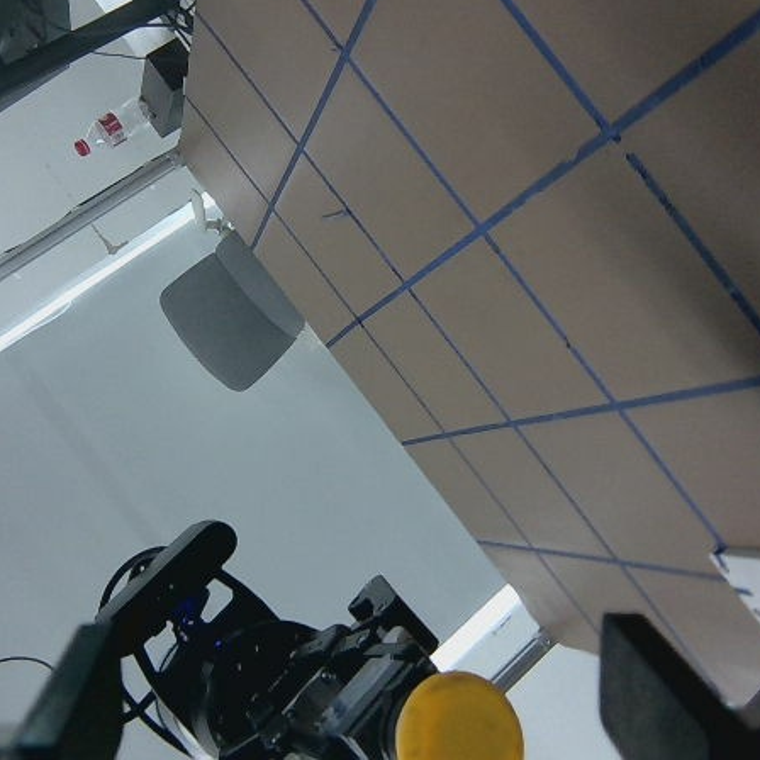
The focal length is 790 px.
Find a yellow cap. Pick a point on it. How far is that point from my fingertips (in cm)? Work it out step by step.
Where the fingertips would meet: pixel (357, 639), depth ≈ 16.0 cm
Yellow cap: pixel (455, 716), depth ≈ 27.2 cm
Forward = object depth − fingertip depth = 27.2 − 16.0 = 11.2 cm
Right of the fingertips ≈ 4.2 cm
Down from the fingertips ≈ 6.7 cm
Distance = √(forward² + right² + down²) = √(11.2² + 4.2² + 6.7²) = 13.7 cm
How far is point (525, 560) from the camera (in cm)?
137.0
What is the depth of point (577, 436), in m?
0.959
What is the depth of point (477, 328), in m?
0.986
